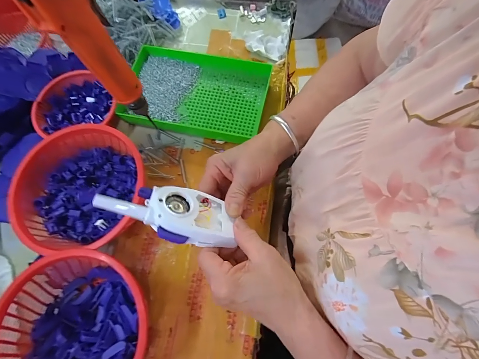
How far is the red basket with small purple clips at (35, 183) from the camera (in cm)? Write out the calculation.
Endpoints: (10, 184), (143, 184)
Physical size ≈ 19.6 cm
Size in the image = 143 - 10 = 133 px
Focal length ≈ 250 px
Depth = focal length * physical size / size in the image = 250 * 19.6 / 133 = 36.8 cm
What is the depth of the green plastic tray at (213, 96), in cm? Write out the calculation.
Endpoints: (132, 68), (268, 89)
Physical size ≈ 24.1 cm
Size in the image = sqrt((268 - 132)^2 + (89 - 68)^2) = 138 px
Depth = focal length * physical size / size in the image = 250 * 24.1 / 138 = 43.7 cm
